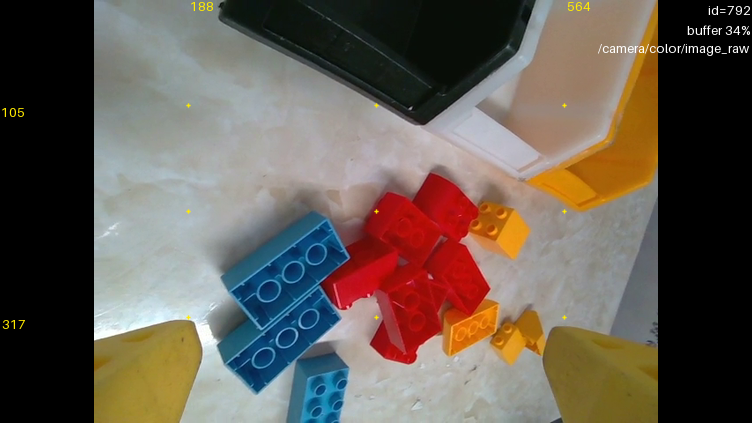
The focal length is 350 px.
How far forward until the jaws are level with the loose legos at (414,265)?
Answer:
Something like 12.3 cm.
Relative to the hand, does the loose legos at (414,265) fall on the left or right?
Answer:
That's right.
